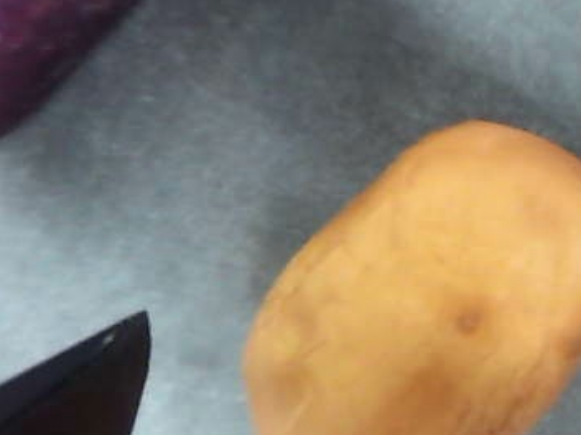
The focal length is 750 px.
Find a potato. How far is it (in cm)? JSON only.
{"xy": [441, 317], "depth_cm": 13.2}
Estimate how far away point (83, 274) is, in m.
0.212
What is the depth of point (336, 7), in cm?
18.7
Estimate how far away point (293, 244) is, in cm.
19.7
